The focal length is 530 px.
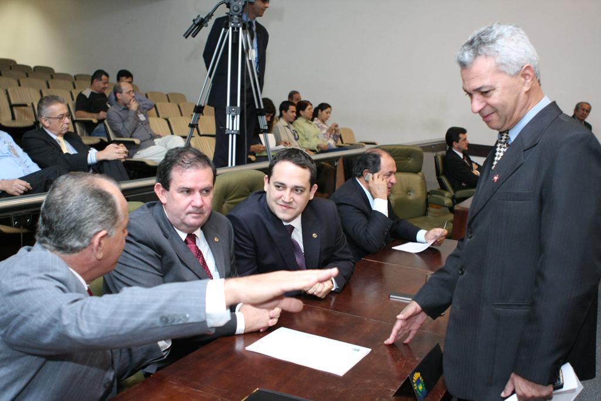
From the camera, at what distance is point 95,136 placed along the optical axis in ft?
18.0

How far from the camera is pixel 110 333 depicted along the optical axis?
914mm

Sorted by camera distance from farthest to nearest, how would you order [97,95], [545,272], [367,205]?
[97,95] → [367,205] → [545,272]

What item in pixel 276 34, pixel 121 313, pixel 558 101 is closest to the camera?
pixel 121 313

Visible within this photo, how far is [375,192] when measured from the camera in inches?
119

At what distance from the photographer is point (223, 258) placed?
1.98 m

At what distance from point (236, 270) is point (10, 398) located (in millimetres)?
1105

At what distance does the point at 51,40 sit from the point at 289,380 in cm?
1225

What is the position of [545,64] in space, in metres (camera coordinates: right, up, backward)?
(3.58, 1.98, -7.71)

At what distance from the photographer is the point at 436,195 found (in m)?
4.69

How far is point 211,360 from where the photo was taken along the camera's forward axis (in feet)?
4.65

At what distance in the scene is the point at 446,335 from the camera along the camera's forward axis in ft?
4.41

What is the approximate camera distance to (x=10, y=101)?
5.66m

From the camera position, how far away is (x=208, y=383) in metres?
1.29

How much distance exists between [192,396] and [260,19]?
9.13m

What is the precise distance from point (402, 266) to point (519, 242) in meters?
1.27

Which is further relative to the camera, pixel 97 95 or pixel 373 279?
pixel 97 95

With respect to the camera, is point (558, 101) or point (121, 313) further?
point (558, 101)

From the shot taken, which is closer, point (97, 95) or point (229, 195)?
point (229, 195)

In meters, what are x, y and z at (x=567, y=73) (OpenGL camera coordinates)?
(3.83, 1.83, -7.57)

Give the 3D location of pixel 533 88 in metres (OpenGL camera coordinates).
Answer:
(0.54, 0.26, -1.22)

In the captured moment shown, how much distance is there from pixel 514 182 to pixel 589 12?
24.8 feet

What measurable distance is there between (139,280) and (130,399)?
574 millimetres
